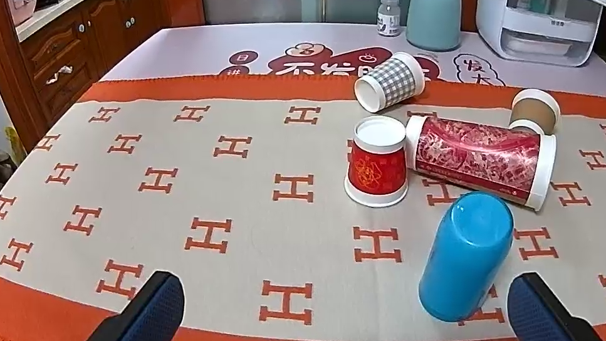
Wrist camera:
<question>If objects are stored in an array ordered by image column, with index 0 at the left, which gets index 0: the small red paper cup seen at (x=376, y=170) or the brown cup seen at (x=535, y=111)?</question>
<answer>the small red paper cup</answer>
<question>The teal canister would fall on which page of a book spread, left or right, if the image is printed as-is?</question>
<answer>right</answer>
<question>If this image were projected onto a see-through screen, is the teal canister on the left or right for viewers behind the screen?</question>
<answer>left</answer>
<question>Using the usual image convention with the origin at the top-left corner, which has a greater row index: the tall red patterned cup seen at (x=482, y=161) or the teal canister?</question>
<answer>the tall red patterned cup</answer>
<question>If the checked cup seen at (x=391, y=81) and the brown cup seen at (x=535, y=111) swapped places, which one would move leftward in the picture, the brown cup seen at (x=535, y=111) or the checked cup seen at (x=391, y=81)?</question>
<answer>the brown cup</answer>
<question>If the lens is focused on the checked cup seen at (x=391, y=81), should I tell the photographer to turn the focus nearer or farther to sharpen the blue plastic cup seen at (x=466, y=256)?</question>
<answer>nearer</answer>
